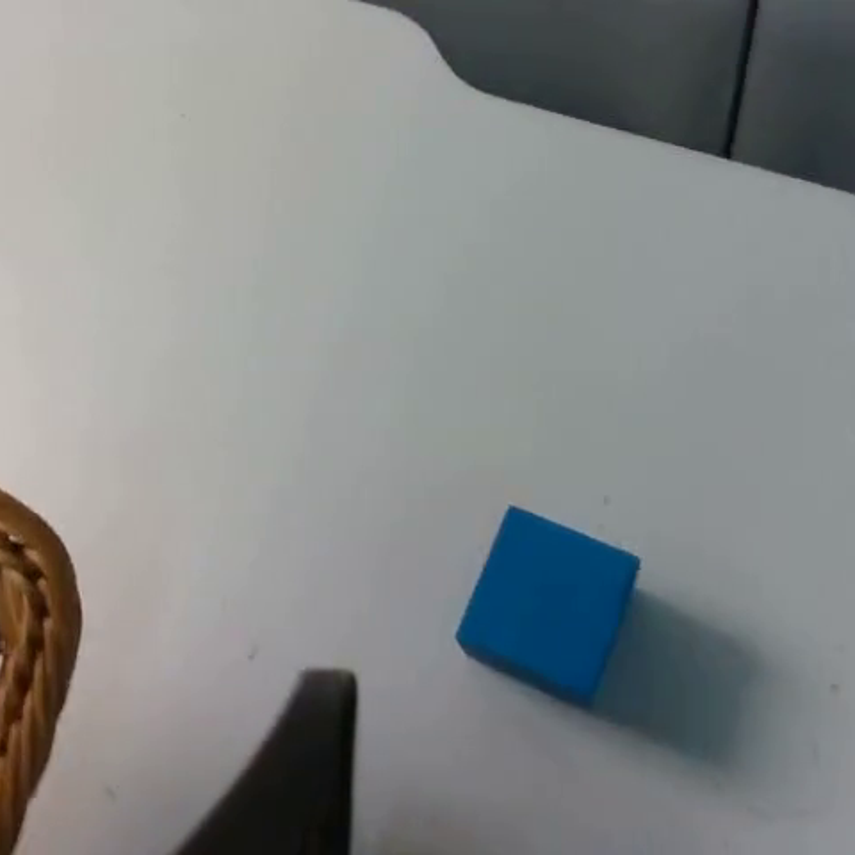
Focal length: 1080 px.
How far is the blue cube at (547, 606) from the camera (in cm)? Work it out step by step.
Actual size: about 4.9 cm
Edges: (477, 577), (617, 635)
Size in pixels = sqrt((617 - 477)^2 + (635 - 577)^2) = 152 px
Depth = focal length * actual size / size in pixels = 1080 * 4.9 / 152 = 34.8 cm
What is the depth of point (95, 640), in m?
0.432
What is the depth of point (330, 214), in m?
0.481
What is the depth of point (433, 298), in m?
0.459
